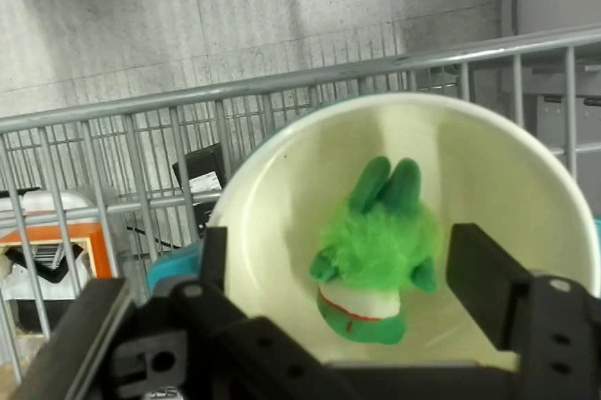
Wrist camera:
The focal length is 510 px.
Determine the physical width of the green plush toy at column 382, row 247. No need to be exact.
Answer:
Approximately 5 cm.
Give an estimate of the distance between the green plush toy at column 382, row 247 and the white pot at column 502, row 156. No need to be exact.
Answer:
Approximately 5 cm.
